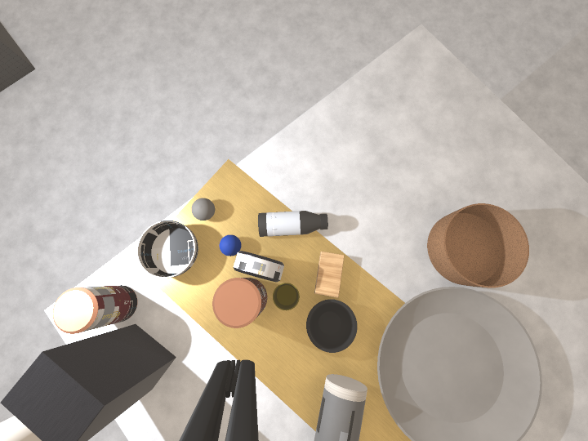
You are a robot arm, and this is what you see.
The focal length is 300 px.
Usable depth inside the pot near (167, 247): 38 millimeters
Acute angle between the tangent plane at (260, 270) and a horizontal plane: 14 deg
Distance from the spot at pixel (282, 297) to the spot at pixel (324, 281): 85 millimeters
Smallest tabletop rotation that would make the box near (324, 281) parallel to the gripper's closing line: 79 deg
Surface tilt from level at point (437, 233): 88 deg
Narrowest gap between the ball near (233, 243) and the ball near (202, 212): 45 millimeters
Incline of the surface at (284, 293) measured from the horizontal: 0 deg
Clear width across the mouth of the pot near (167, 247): 99 millimeters
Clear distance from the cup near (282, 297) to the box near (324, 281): 29 millimeters
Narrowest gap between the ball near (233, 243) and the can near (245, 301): 44 millimeters
